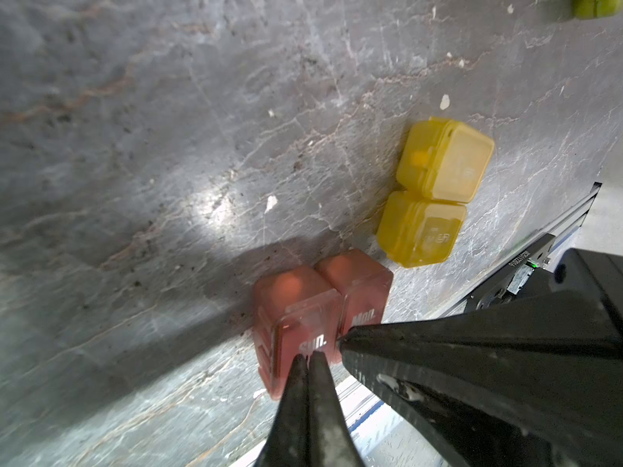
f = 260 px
sensor-to-like two-celled amber-yellow pillbox at x=433, y=193 distance: 104 mm
point x=36, y=118 range from camera: 50 mm
camera depth of point x=610, y=131: 348 mm
